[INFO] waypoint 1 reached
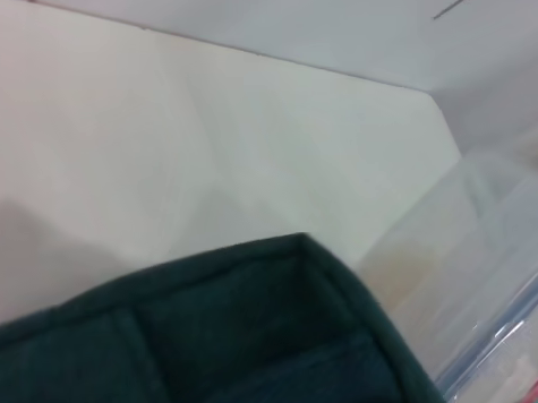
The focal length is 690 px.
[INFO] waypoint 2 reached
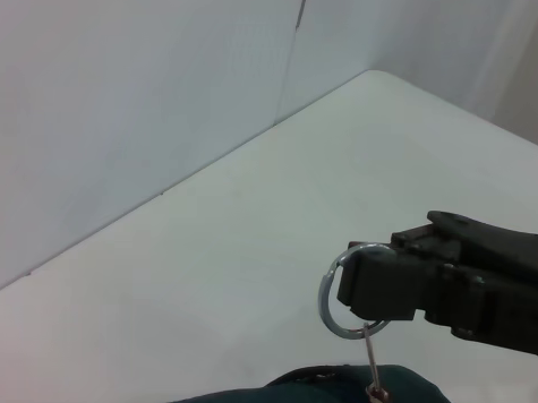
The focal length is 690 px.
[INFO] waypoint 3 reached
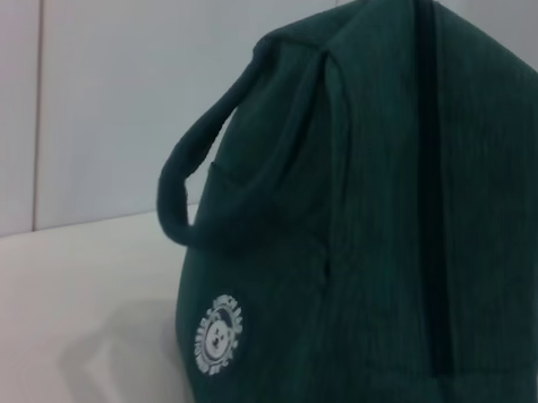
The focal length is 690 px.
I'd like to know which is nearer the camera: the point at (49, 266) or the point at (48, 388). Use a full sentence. Between the point at (48, 388) and the point at (49, 266), the nearer to the camera turns out to be the point at (48, 388).
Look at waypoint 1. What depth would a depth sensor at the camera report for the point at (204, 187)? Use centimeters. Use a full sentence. The point at (204, 187) appears at a camera distance of 48.8 cm.
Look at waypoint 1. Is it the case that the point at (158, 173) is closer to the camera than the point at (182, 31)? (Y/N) Y
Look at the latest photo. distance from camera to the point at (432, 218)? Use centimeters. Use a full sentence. From the lens, the point at (432, 218) is about 27.9 cm away.
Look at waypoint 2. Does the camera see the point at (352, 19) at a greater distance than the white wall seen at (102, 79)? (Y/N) Y
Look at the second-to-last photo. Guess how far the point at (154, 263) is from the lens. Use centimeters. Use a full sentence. The point at (154, 263) has a depth from the camera of 50.8 cm.
